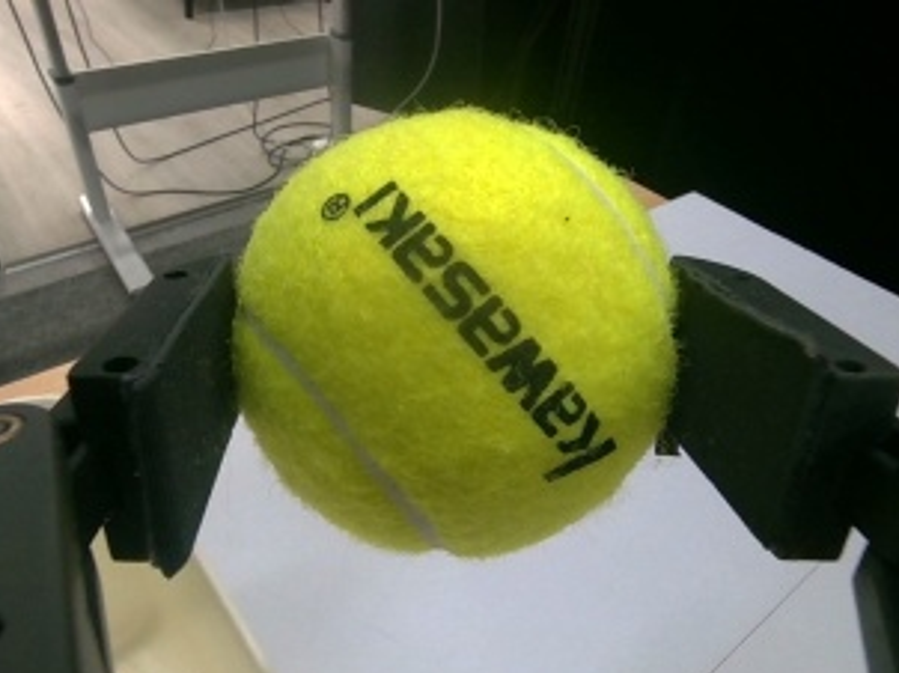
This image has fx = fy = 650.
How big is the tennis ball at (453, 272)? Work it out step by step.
True span: about 6.8 cm
Edge pixels: (453, 108), (453, 552)
Span in the image = 552 - 108 = 444 px
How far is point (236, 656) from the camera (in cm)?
17.2
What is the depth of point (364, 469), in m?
0.095
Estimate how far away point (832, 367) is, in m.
0.075
